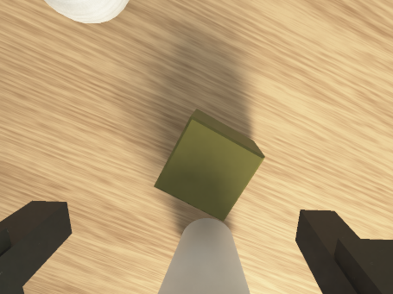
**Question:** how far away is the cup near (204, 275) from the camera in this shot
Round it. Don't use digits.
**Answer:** Fourteen centimetres.

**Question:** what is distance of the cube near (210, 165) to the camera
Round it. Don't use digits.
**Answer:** Fifteen centimetres.

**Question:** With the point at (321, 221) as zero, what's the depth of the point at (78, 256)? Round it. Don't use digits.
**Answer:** Fifteen centimetres.

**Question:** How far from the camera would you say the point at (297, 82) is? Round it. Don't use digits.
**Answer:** Nineteen centimetres.

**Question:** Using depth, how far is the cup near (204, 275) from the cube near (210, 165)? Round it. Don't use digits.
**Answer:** Six centimetres.

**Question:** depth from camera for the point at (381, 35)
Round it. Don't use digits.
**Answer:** Eighteen centimetres.

